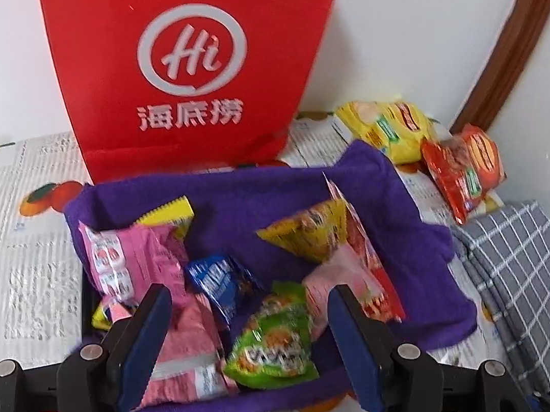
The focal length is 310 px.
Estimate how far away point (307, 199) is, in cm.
33.0
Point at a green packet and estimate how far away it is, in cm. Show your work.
Location: (273, 346)
Opposite edges: (235, 341), (311, 331)
Apparent span = sqrt((311 - 235)^2 + (341 - 331)^2) = 77 px
True span: about 5.4 cm
Distance from the camera = focal length * true span / apparent span = 310 * 5.4 / 77 = 21.7 cm
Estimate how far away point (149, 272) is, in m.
0.214
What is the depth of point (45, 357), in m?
0.198
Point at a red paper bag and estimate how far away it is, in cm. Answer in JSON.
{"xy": [189, 50], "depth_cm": 21.7}
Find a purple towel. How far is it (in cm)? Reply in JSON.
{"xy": [403, 223], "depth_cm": 30.8}
